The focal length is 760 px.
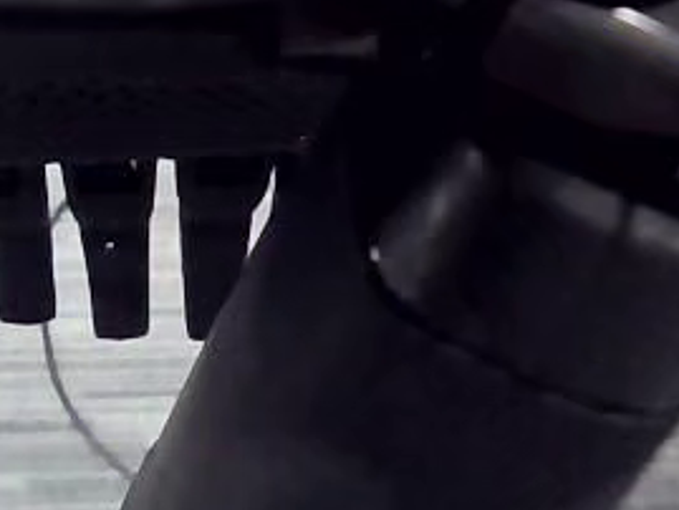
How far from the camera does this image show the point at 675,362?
7.1 centimetres

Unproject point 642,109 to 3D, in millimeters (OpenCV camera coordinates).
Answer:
(22, -10, 63)

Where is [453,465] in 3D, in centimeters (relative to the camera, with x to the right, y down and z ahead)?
(1.1, 2.0, 7.5)

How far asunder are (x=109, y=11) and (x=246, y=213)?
0.061 meters

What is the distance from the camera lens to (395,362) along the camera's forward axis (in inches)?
2.78

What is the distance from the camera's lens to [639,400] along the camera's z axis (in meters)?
0.073

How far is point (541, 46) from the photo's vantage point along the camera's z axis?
6.1 cm

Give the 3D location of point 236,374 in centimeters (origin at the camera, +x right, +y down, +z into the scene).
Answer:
(-1.1, 1.3, 8.2)

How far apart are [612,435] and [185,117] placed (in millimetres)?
50

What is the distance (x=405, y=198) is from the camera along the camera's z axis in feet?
0.217

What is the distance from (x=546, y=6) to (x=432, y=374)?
0.031 meters

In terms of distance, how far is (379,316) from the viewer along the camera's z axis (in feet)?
0.228

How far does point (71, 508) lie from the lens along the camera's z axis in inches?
24.87

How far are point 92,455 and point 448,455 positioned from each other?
66.7cm

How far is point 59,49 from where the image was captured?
0.062m

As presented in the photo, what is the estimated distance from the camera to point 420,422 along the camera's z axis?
73 mm
